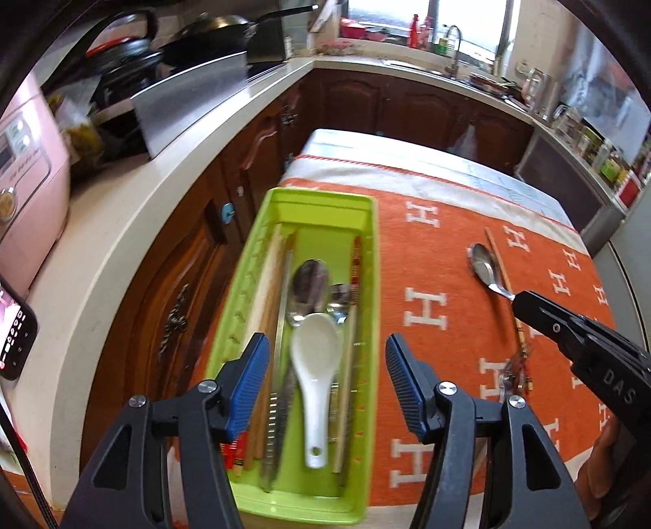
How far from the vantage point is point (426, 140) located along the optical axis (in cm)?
98.7

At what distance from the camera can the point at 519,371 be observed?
0.193m

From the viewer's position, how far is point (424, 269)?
268 millimetres

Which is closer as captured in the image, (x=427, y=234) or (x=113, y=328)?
(x=113, y=328)

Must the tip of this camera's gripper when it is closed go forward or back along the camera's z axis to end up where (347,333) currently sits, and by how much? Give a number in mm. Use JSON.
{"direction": "forward", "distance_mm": 86}

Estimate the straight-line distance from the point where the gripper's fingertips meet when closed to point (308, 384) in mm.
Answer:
73

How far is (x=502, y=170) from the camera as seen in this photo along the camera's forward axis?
3.262 feet

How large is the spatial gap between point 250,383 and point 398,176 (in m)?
0.382

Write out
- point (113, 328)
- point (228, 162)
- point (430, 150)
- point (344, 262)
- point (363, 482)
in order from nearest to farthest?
point (363, 482)
point (113, 328)
point (344, 262)
point (228, 162)
point (430, 150)

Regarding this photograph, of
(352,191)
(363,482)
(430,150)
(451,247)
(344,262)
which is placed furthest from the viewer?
(430,150)

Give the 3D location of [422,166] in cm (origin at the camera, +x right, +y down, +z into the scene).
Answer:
(18.4, -20.5, 40.8)

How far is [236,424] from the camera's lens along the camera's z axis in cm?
6.7

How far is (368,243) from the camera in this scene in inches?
9.62

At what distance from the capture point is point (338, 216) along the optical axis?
0.932ft

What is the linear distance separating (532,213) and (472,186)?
0.151 metres

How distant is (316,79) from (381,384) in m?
1.123

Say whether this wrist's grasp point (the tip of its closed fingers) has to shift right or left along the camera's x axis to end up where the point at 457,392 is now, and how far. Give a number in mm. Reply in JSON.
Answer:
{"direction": "right", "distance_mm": 46}

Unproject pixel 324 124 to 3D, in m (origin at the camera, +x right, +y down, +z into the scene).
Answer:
(0.002, -0.700, 1.006)

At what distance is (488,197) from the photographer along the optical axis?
36.7cm

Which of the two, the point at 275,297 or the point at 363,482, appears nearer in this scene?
the point at 363,482

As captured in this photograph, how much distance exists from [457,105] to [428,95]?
0.483 ft

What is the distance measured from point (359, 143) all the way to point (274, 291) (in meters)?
0.364

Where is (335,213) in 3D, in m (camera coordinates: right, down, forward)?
(0.013, -0.072, 0.281)

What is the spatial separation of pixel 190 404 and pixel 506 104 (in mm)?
1383

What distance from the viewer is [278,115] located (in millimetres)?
576

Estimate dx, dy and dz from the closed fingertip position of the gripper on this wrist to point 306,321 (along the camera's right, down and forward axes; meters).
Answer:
(-0.014, 0.002, 0.070)

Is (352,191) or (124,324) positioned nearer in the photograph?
(124,324)
